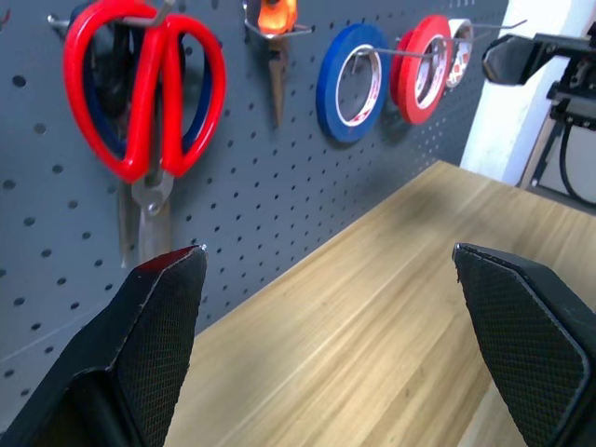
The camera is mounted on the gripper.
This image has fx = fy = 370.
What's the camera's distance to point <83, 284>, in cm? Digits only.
24.2
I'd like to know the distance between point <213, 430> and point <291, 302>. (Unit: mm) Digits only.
140
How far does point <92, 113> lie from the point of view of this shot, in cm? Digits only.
16.4
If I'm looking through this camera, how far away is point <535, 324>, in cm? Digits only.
6.8
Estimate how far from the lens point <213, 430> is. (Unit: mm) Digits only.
274
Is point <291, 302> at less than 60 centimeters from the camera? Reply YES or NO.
YES.
